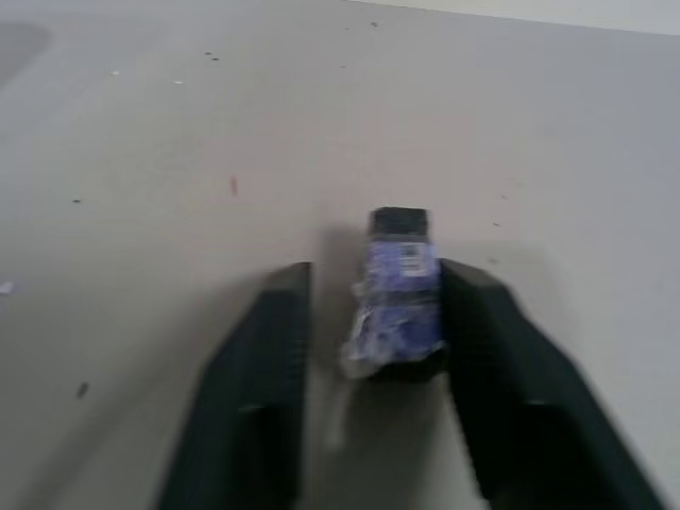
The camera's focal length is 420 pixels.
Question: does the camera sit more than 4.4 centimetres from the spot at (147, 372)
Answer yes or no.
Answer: Yes.

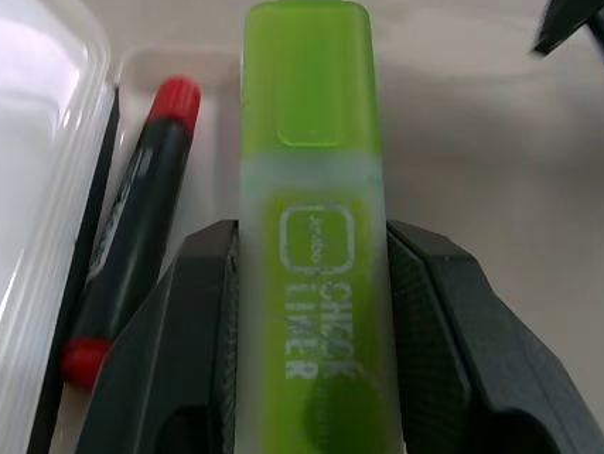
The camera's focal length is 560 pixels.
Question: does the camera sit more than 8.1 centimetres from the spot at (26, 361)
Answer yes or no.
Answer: Yes.

